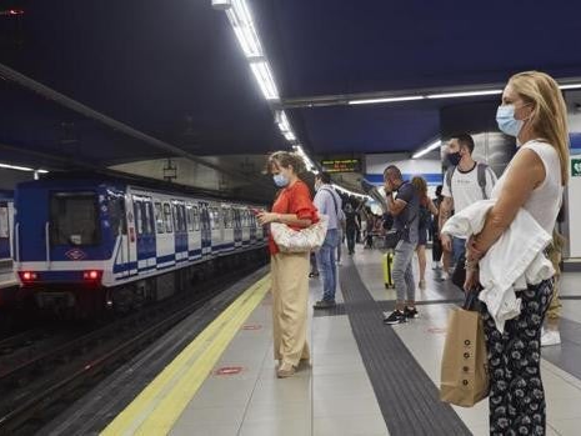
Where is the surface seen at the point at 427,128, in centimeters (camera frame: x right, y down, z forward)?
(433, -284, 1987)

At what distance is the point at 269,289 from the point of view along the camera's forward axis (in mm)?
11524

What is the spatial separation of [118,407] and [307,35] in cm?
606

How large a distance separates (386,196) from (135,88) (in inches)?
304

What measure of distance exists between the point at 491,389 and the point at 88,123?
15.8 metres

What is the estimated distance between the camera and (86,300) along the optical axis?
1010 cm

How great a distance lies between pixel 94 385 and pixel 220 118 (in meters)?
11.5

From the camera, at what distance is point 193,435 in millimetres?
3776

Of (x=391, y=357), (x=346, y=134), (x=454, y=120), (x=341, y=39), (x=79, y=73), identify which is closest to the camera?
(x=391, y=357)

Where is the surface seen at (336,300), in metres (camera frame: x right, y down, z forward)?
(0.68, 1.21, 9.26)

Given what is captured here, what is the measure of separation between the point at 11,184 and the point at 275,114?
10969mm

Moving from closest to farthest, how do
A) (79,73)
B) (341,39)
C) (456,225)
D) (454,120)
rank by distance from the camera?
1. (456,225)
2. (341,39)
3. (79,73)
4. (454,120)

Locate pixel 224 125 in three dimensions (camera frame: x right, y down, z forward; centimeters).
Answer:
(-199, -278, 1904)

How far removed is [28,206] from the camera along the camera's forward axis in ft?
33.3

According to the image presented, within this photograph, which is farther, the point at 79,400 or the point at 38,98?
the point at 38,98

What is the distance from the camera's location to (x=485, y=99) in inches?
527

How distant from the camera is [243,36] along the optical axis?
26.8 feet

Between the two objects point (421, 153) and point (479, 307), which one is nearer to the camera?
point (479, 307)

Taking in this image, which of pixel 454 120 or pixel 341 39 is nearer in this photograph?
pixel 341 39

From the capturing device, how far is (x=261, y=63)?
9.86 m

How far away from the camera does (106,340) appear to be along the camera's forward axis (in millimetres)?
9838

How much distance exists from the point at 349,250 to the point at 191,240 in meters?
6.79

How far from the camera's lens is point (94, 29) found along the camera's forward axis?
8.88 m
